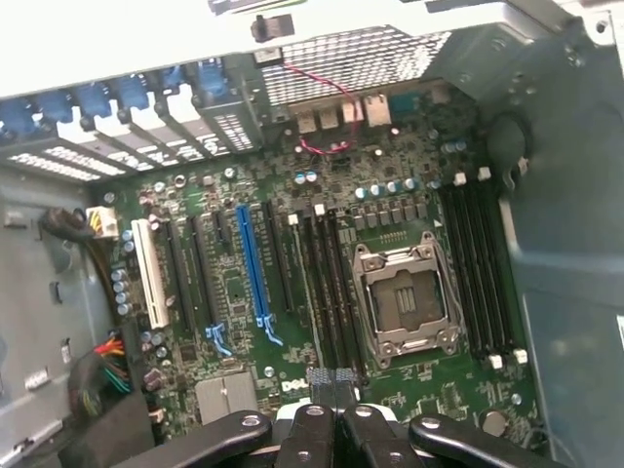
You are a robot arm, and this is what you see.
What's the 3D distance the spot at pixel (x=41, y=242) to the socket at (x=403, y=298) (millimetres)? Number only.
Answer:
267
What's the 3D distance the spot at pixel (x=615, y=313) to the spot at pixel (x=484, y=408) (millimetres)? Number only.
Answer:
144
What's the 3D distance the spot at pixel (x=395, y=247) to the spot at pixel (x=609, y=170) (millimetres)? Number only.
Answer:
154
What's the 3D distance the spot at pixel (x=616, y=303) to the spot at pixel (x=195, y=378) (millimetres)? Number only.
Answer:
298
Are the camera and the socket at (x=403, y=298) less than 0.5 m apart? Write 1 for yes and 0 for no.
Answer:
1
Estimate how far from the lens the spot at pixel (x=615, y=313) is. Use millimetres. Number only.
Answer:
218
